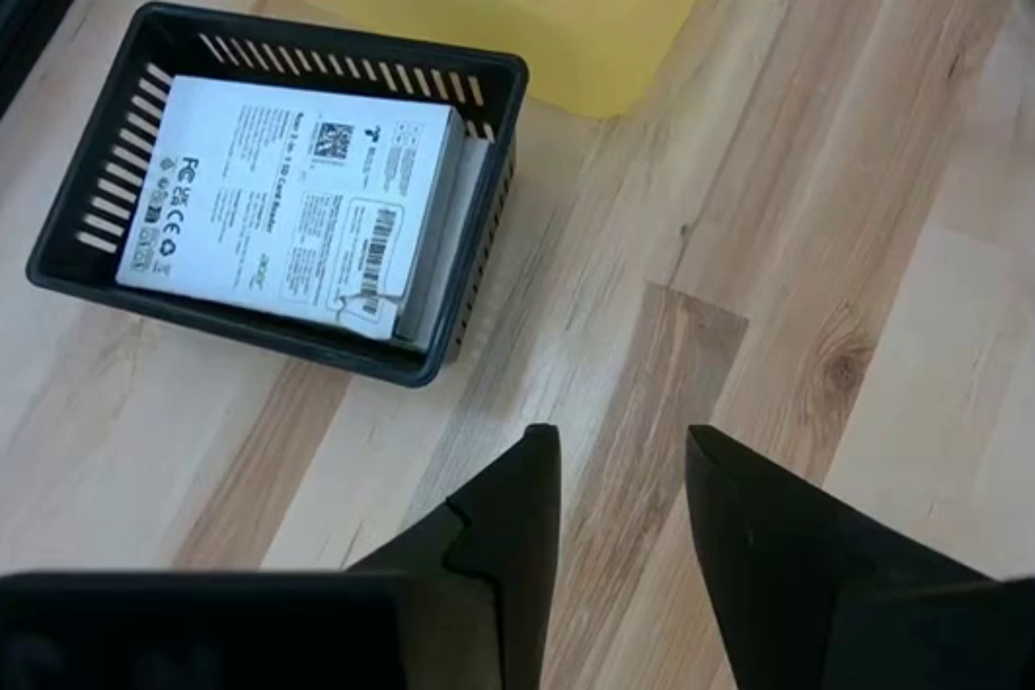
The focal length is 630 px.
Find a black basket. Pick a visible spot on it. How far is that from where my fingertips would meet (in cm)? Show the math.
Where the fingertips would meet: pixel (628, 456), depth ≈ 11.0 cm
Black basket: pixel (186, 39), depth ≈ 23.7 cm
Ahead = object depth - fingertip depth = 23.7 - 11.0 = 12.7 cm
Right of the fingertips ≈ -15.6 cm
Down from the fingertips ≈ -13.5 cm
Straight-line distance = sqrt(ahead^2 + right^2 + down^2) = sqrt(12.7^2 + (-15.6)^2 + (-13.5)^2) = 24.2 cm
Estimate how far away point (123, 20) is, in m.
0.301
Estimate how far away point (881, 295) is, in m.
0.227
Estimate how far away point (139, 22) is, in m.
0.230
